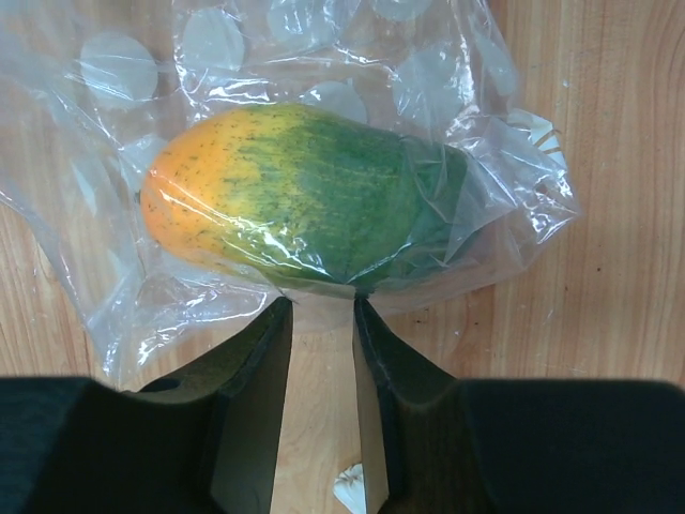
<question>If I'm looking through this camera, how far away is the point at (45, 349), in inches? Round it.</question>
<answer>9</answer>
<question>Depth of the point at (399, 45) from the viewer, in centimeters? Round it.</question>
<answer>16</answer>
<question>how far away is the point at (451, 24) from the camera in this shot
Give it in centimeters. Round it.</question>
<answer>16</answer>
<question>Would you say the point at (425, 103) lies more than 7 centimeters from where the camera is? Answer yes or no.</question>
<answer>Yes</answer>
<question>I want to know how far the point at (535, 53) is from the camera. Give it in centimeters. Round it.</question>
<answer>16</answer>
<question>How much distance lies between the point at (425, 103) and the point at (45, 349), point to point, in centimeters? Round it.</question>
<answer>23</answer>
